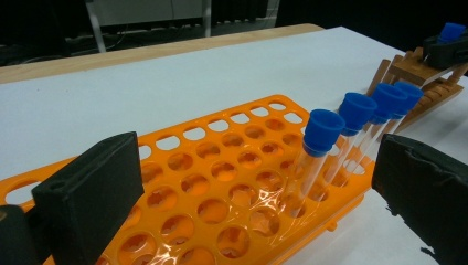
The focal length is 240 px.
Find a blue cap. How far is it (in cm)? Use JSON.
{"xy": [326, 124], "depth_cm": 11.1}
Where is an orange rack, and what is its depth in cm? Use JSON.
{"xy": [205, 220], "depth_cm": 14.4}
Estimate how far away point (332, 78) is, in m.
0.396
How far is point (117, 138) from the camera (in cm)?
7.7
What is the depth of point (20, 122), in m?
0.251
